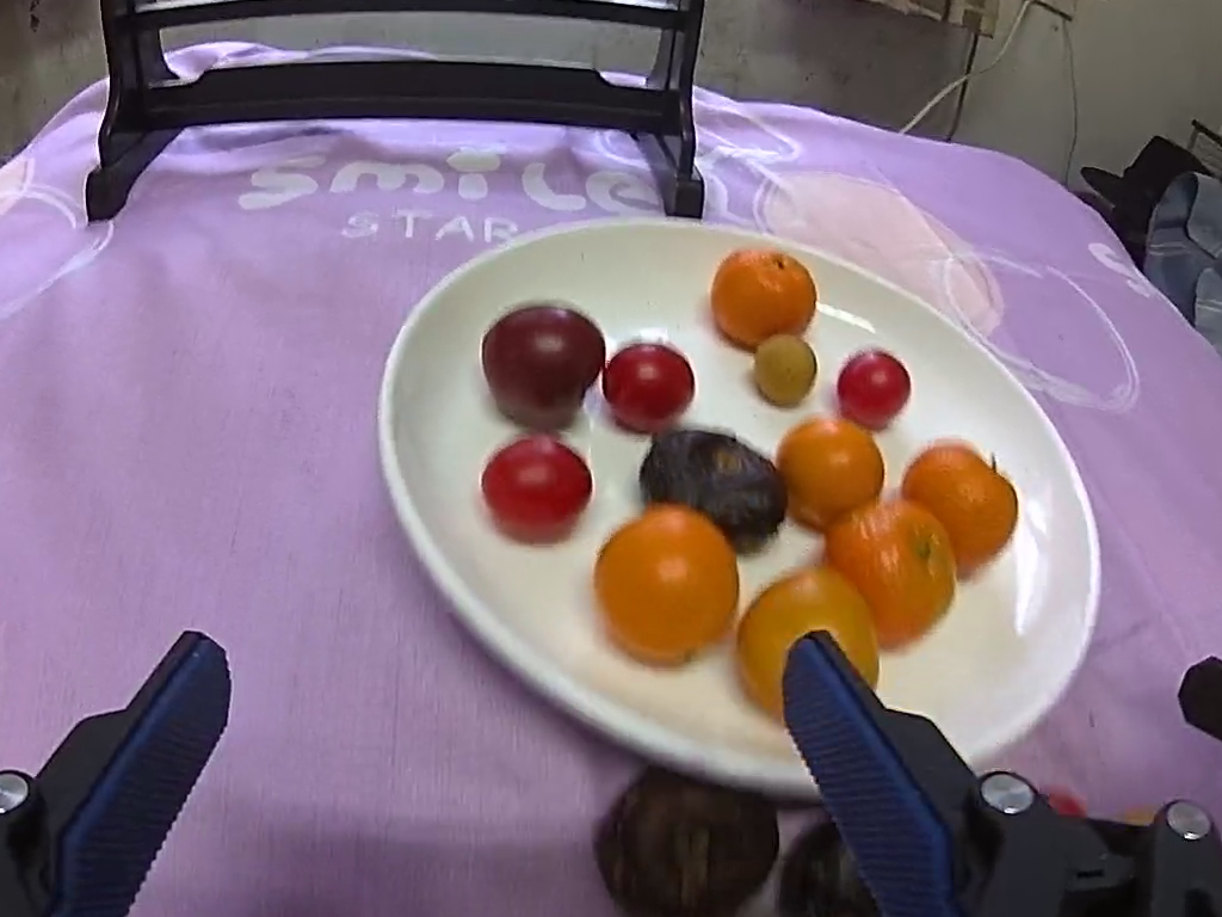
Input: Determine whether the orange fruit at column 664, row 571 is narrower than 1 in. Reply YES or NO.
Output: NO
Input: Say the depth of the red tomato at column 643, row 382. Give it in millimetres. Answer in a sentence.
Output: The camera sees the red tomato at column 643, row 382 at a depth of 238 mm.
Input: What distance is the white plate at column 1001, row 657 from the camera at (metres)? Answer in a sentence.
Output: The white plate at column 1001, row 657 lies at roughly 0.184 m from the camera.
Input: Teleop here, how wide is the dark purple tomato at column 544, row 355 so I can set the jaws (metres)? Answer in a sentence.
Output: Edge to edge, the dark purple tomato at column 544, row 355 spans 0.037 m.
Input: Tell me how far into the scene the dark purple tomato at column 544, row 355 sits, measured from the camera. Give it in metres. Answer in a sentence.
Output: The dark purple tomato at column 544, row 355 lies at roughly 0.232 m from the camera.
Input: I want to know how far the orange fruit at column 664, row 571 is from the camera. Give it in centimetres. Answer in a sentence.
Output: From the viewpoint of this photo, the orange fruit at column 664, row 571 is 17.1 cm away.
